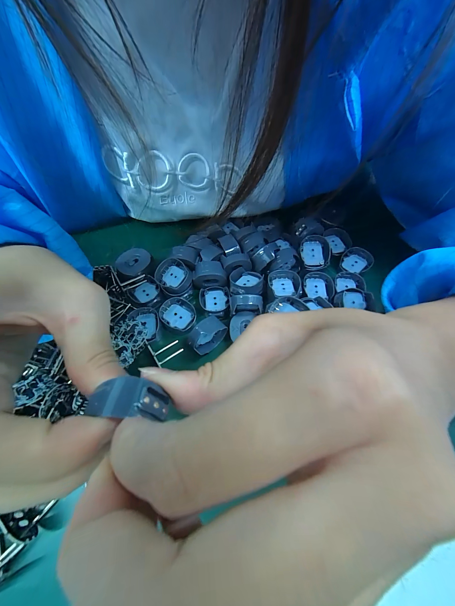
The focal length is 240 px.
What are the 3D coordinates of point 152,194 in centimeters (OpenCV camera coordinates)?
(-6.3, -9.1, 19.7)

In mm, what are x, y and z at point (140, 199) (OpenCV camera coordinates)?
(-75, -89, 204)

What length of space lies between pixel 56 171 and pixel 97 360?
0.559ft

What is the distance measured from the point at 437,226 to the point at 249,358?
0.602ft

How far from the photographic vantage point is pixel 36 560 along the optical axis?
126 mm

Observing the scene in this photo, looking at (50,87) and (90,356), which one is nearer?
(90,356)

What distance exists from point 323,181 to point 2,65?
20.9 cm

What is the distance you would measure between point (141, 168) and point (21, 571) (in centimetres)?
25.3

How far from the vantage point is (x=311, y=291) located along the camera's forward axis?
198 millimetres

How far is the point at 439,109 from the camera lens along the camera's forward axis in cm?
13.2

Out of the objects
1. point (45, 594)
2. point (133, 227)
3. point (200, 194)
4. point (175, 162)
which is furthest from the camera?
point (133, 227)

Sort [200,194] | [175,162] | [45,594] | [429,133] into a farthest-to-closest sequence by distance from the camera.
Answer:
[200,194]
[175,162]
[429,133]
[45,594]

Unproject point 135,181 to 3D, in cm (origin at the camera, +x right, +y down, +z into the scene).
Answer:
(-7.3, -9.6, 18.7)

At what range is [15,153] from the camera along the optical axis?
6.29 inches

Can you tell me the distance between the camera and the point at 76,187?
195 millimetres

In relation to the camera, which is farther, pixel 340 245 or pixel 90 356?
pixel 340 245

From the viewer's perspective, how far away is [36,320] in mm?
91

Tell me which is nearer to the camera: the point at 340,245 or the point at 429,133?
the point at 429,133

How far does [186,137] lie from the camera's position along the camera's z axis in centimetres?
16.7

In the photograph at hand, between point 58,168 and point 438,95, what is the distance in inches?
9.66

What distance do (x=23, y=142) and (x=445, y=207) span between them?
0.288 m

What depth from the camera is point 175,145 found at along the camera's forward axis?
0.173 m

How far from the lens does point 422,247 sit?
0.604ft
